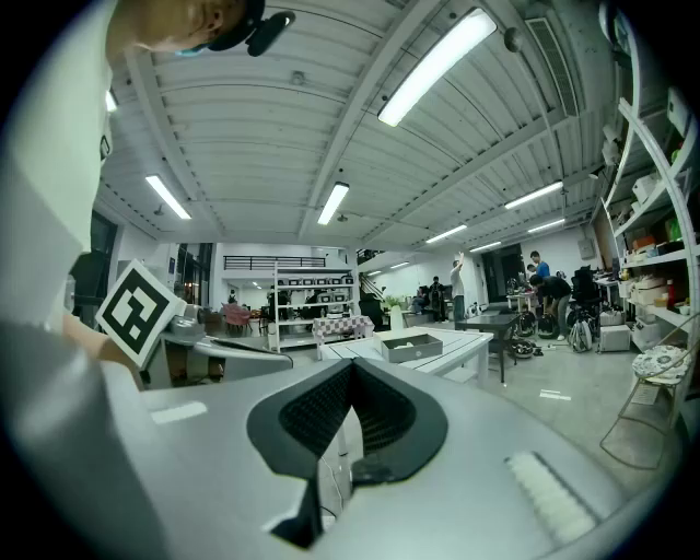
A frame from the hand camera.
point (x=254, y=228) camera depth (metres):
3.38
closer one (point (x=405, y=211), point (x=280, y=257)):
point (x=405, y=211)
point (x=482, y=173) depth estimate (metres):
1.94
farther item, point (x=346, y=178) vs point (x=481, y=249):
point (x=481, y=249)
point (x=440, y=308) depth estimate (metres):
4.72
